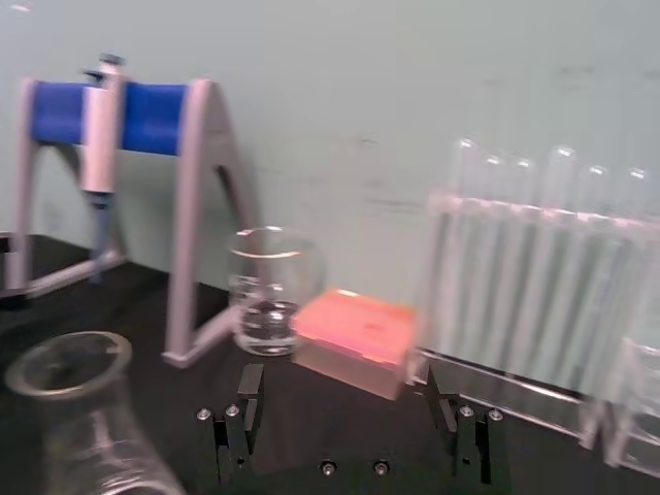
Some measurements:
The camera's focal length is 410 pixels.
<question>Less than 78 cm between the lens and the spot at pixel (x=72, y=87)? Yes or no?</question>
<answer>Yes</answer>
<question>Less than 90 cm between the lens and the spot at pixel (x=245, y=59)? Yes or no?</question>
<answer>Yes</answer>
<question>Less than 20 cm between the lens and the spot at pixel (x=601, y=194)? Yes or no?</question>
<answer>No</answer>
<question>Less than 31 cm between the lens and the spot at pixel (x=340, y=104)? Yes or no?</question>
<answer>No</answer>
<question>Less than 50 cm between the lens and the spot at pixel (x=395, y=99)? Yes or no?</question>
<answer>Yes</answer>
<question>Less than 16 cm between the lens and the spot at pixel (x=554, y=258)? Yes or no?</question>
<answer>No</answer>
